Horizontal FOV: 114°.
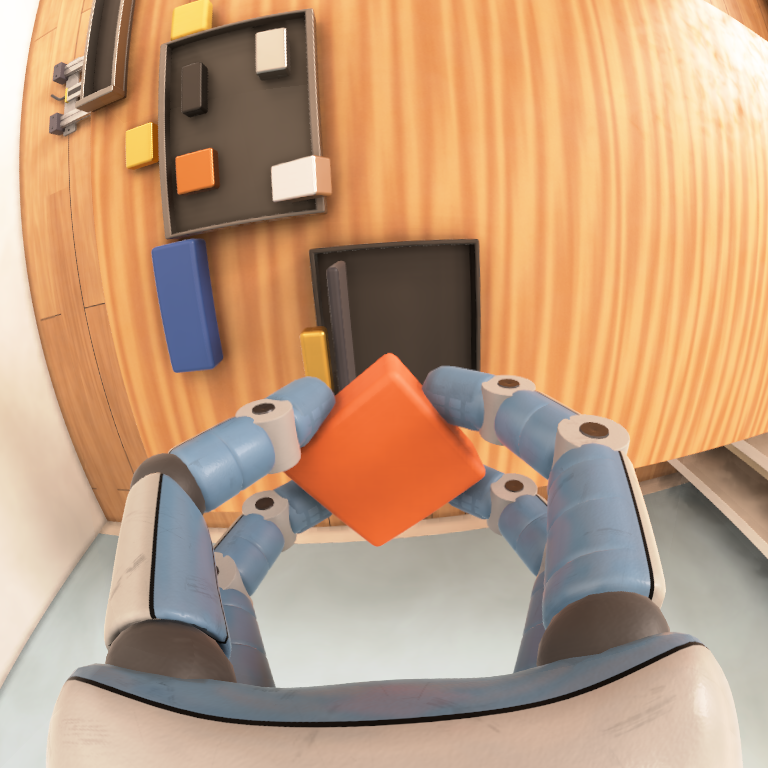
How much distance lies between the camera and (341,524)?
4.581 feet

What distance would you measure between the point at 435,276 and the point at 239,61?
0.300 metres

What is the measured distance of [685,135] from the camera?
0.995 feet

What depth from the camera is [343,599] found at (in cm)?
106.6

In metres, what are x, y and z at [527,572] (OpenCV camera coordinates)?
(0.468, 0.615, 1.095)

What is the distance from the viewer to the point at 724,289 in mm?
376

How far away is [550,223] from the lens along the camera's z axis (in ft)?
1.144

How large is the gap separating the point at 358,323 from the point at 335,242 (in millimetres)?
83

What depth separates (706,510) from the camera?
1.151m

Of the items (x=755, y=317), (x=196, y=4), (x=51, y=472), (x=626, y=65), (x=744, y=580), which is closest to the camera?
(x=196, y=4)

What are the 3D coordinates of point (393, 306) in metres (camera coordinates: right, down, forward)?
(0.009, -0.076, 0.371)

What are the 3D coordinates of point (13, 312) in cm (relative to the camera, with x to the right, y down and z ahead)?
(-133.5, -25.8, 91.5)

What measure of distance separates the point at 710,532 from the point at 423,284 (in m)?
1.557

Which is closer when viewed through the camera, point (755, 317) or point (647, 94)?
point (647, 94)

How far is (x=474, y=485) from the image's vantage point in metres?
0.126

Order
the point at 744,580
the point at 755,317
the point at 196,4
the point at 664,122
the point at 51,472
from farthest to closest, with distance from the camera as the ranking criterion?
the point at 51,472 > the point at 744,580 > the point at 755,317 > the point at 664,122 > the point at 196,4

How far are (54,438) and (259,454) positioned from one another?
164.6cm

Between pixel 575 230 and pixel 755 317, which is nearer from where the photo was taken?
pixel 575 230

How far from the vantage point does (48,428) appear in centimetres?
109.2

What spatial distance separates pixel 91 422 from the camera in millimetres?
1201

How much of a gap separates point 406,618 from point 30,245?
183.0 centimetres

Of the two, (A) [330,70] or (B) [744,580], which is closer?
(A) [330,70]

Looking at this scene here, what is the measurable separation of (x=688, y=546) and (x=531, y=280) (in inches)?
53.51
